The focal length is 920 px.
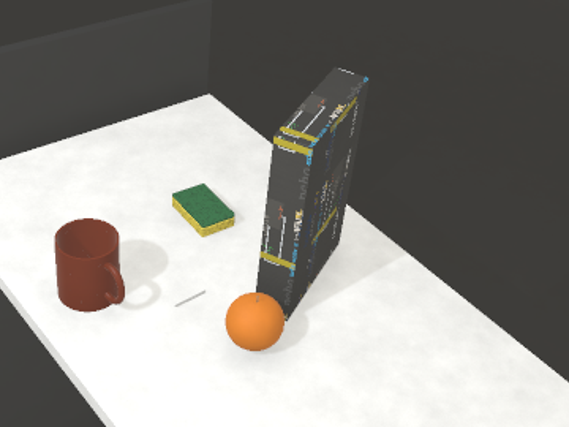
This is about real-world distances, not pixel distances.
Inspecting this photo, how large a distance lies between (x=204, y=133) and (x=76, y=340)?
0.541m

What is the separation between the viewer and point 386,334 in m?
1.307

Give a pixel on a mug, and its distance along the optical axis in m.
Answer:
(89,275), 1.238 m

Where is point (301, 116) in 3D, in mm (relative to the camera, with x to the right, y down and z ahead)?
(21, -124, 1171)

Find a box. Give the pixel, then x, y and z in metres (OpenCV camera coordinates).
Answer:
(310, 187), at (0.033, -0.033, 1.172)

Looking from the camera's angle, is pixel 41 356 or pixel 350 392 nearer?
pixel 350 392

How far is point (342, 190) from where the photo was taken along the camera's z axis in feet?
4.413

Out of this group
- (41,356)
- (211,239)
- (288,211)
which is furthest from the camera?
(41,356)

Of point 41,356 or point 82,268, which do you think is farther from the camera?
point 41,356

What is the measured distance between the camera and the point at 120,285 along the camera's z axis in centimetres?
123.1

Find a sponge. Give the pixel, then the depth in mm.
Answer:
(203, 209), 1444 mm

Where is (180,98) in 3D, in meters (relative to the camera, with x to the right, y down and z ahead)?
(-0.198, -0.219, 1.756)

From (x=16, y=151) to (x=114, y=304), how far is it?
1.472ft

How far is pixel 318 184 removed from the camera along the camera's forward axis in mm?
1204

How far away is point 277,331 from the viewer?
1.224m

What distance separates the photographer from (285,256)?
1237mm

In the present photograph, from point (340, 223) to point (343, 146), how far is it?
0.613 ft

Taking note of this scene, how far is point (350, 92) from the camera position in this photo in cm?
122.9

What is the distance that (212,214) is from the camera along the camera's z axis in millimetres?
1437

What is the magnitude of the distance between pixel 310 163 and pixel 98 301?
1.217 ft
